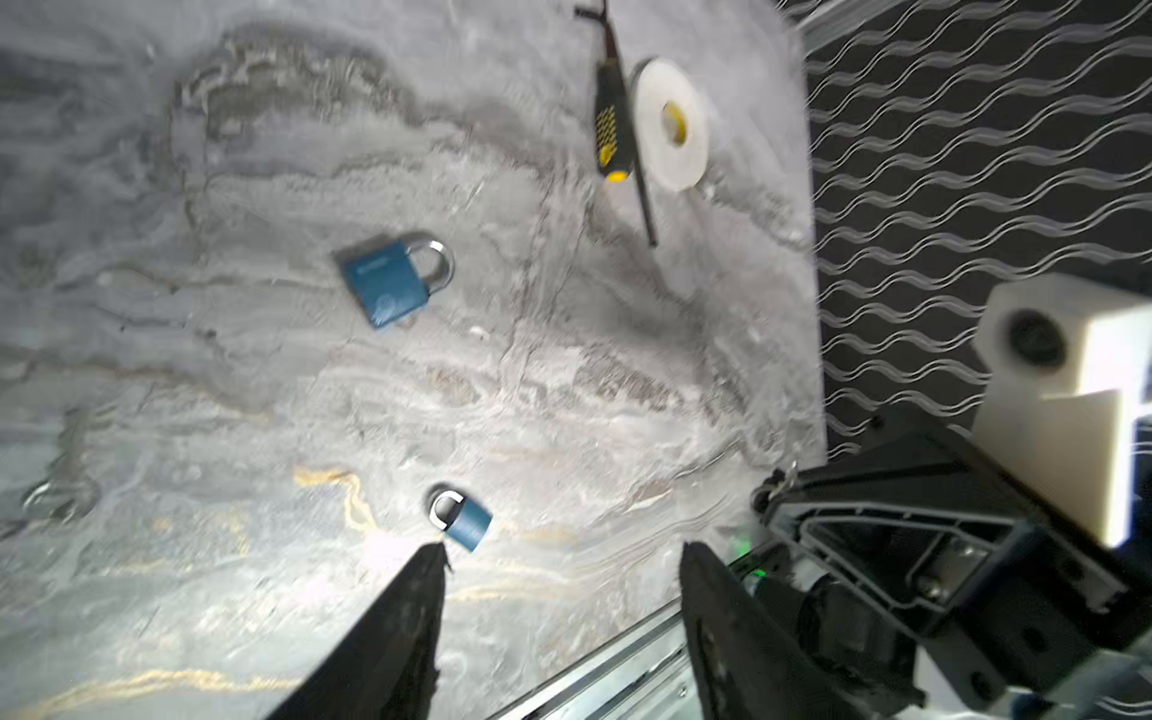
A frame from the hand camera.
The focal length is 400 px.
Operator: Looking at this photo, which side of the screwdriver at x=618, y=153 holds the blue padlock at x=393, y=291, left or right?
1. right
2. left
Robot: 2.
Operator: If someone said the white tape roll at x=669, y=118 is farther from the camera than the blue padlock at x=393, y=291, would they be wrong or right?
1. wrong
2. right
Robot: 2.
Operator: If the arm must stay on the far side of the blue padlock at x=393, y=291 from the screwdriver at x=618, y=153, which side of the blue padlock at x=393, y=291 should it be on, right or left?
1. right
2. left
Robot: 2.
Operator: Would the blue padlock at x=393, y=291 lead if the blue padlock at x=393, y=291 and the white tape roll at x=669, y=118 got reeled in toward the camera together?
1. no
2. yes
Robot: 2.
